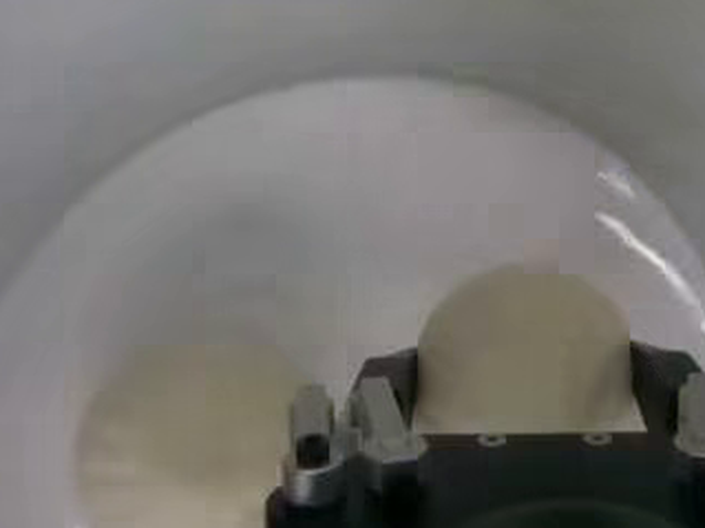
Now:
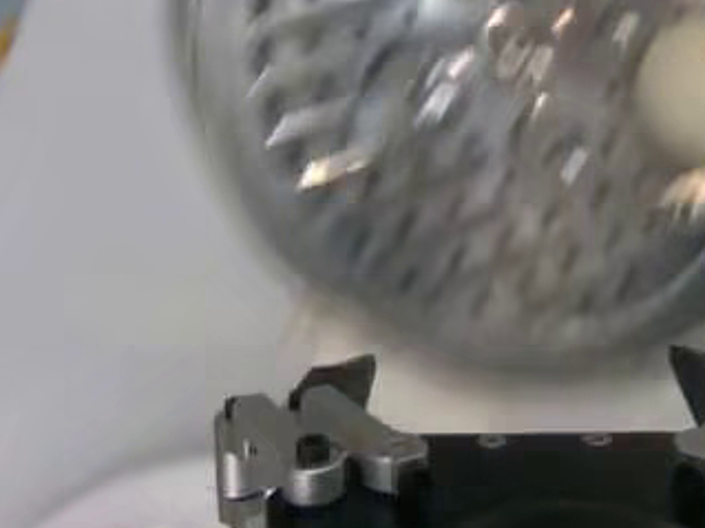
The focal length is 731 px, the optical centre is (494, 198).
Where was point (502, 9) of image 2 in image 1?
out of view
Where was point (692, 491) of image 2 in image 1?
on the gripper
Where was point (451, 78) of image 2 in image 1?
out of view
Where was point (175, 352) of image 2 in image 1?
out of view
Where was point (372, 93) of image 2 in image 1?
out of view
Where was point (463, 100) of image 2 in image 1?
out of view
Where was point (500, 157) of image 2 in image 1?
out of view
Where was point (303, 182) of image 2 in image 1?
out of view
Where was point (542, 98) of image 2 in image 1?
out of view
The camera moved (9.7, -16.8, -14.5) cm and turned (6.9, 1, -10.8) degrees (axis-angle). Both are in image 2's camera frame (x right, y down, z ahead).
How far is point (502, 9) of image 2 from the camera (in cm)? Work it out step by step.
In image 1: out of view, so can't triangulate
Estimated depth ≈ 35.5 cm
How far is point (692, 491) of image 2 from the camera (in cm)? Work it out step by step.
In image 1: it moves with the camera, so can't triangulate
Estimated depth ≈ 14.7 cm
